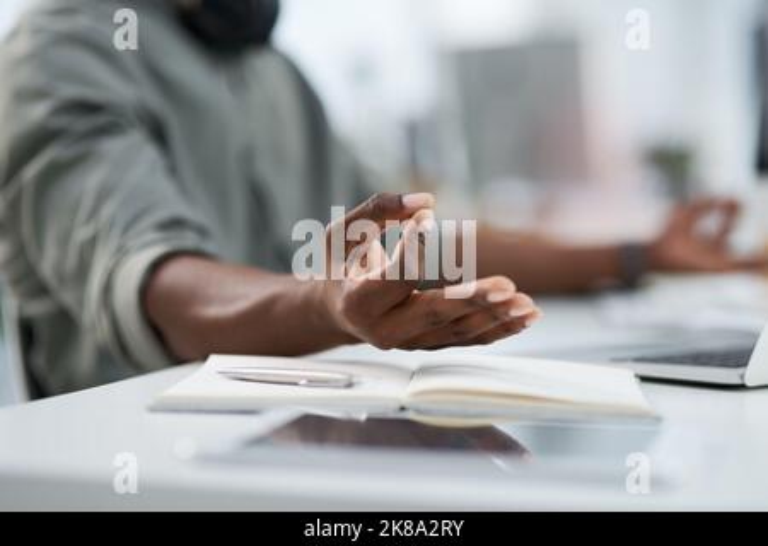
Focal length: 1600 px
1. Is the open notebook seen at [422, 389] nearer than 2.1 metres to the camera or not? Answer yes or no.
yes
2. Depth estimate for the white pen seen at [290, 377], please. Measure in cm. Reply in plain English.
The white pen seen at [290, 377] appears at a camera distance of 96.8 centimetres.
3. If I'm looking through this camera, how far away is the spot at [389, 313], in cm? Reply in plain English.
From the viewpoint of this photo, the spot at [389, 313] is 101.9 centimetres away.
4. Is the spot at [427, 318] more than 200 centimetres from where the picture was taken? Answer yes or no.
no
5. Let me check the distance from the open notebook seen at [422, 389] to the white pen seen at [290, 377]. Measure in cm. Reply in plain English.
The open notebook seen at [422, 389] and the white pen seen at [290, 377] are 9.7 centimetres apart.
